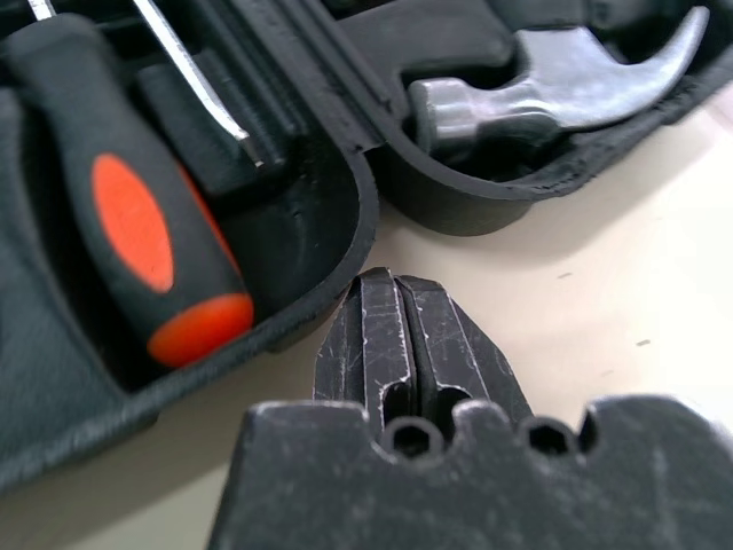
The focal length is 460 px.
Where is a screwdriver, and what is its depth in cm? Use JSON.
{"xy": [164, 260], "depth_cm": 8.5}
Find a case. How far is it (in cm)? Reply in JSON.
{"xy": [309, 73], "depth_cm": 11.1}
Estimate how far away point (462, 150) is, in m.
0.115
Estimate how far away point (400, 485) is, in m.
0.047
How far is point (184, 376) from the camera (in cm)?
7.5
